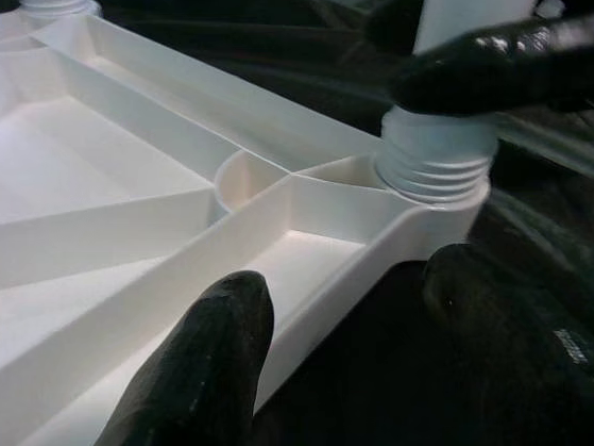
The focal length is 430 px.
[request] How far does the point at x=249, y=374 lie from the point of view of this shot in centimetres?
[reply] Approx. 7.8 cm
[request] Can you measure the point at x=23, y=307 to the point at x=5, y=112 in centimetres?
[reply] Approx. 17.4 cm
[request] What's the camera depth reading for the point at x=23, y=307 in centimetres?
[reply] Approx. 18.0 cm
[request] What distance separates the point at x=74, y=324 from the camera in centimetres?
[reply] Approx. 13.9 cm
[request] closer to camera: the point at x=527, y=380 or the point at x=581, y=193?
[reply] The point at x=527, y=380
